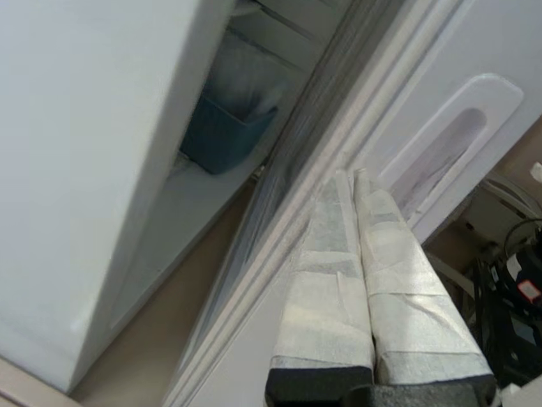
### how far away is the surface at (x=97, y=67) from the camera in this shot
About 15.5 centimetres.

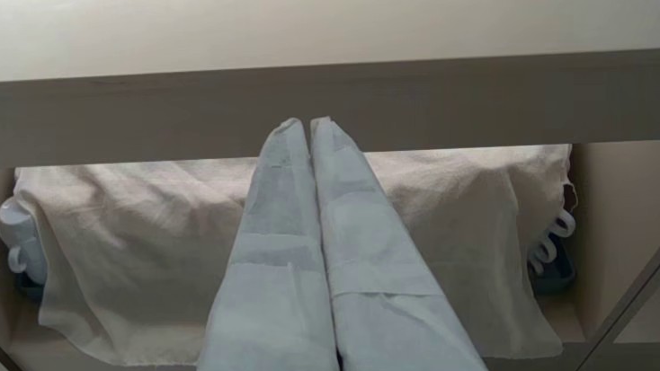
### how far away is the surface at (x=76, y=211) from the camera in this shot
About 75.1 centimetres.

